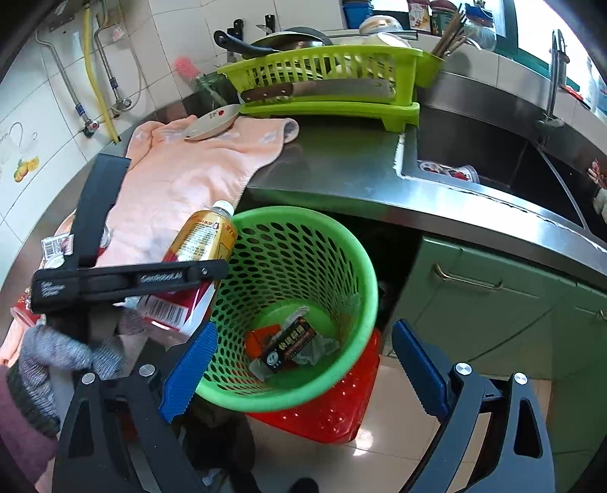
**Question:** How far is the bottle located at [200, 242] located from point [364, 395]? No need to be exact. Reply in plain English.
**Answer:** In the real scene, the bottle located at [200, 242] and point [364, 395] are separated by 16 in, point to point.

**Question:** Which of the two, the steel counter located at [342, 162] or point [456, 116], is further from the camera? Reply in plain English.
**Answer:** Comparing point [456, 116] and the steel counter located at [342, 162], the more distant object is point [456, 116].

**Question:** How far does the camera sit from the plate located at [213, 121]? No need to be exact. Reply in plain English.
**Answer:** The distance from the camera to the plate located at [213, 121] is 22 in.

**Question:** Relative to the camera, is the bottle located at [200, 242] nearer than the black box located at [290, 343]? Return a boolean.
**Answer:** True

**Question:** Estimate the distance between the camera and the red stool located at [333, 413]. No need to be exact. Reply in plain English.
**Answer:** The red stool located at [333, 413] lies at roughly 15 in from the camera.

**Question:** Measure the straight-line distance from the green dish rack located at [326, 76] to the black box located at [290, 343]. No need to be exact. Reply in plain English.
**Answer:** The distance from the green dish rack located at [326, 76] to the black box located at [290, 343] is 19 in.

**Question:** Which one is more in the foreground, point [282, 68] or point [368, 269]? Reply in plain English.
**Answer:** Comparing point [282, 68] with point [368, 269], the nearer to the camera is point [368, 269].

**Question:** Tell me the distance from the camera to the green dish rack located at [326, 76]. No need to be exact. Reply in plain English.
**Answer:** The green dish rack located at [326, 76] is at a depth of 13 in.

